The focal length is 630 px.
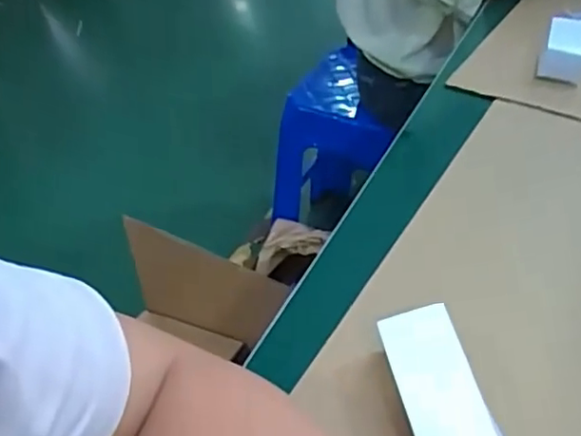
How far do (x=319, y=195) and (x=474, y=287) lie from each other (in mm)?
1150

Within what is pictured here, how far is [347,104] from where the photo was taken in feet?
3.86

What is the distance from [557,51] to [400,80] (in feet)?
1.36

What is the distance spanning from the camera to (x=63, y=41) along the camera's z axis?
8.880 ft

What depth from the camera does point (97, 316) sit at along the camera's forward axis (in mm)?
269

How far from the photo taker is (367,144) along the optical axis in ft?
3.65

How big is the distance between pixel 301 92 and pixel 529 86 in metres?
0.57

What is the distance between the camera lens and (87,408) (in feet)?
0.81

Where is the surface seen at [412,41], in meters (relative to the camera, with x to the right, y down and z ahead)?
(0.189, -0.273, 0.968)

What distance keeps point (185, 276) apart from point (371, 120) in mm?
437

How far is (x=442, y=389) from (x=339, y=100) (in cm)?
89.4

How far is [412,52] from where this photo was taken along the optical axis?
3.236ft

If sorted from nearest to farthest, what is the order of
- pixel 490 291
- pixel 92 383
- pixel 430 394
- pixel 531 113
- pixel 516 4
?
1. pixel 92 383
2. pixel 430 394
3. pixel 490 291
4. pixel 531 113
5. pixel 516 4

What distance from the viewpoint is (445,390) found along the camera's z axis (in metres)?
0.34

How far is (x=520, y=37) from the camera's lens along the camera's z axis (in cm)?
70.1

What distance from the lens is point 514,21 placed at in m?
0.77

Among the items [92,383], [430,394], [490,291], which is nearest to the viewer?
[92,383]

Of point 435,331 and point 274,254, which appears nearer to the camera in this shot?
point 435,331

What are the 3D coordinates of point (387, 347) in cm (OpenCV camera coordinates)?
(5.7, 7.6, 36.0)

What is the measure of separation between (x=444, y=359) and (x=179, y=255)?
0.54 m

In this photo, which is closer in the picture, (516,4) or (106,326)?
(106,326)

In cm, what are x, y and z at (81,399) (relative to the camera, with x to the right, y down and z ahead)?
(-8.1, 7.0, 24.4)

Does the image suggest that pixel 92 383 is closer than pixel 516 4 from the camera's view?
Yes
